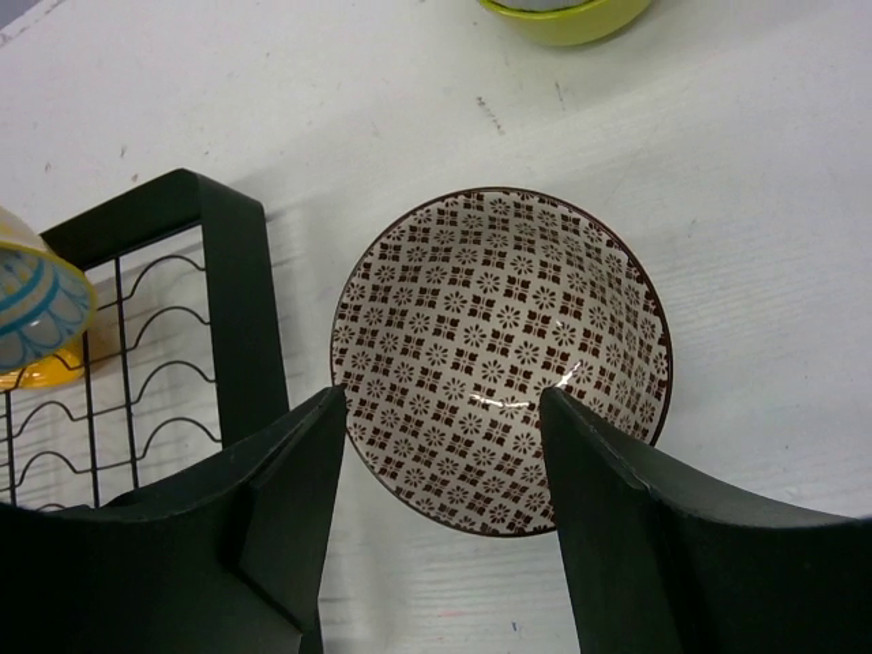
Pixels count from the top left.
Ignoring left-right and up-down, how far ahead of the fingers along the approach axis is the red-brown patterned bowl at (x=497, y=296)? No need to be exact. around 3 in
How far does the hand need to go straight ahead to be even with the patterned light blue bowl at (x=34, y=334)? No need to be exact. around 3 in
By how much, and which way, is the patterned light blue bowl at (x=34, y=334) off to the side of the gripper? No need to be exact. 7 in left
right of the claw: the red-brown patterned bowl at (x=497, y=296)? Answer yes or no. yes
